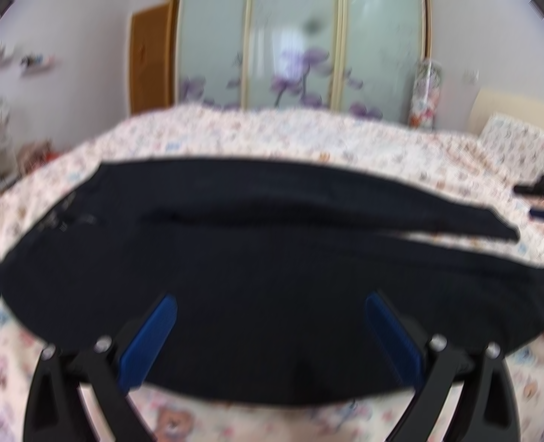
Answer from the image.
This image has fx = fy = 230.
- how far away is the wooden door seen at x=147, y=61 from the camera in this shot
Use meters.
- 2.09 meters.
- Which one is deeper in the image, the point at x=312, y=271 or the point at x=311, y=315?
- The point at x=312, y=271.
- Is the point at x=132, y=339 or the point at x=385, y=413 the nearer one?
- The point at x=132, y=339.
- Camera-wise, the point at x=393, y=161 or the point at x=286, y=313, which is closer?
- The point at x=286, y=313.
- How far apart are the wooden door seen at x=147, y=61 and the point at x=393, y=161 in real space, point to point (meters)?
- 3.10 meters.
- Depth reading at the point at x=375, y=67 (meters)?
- 1.60 meters.
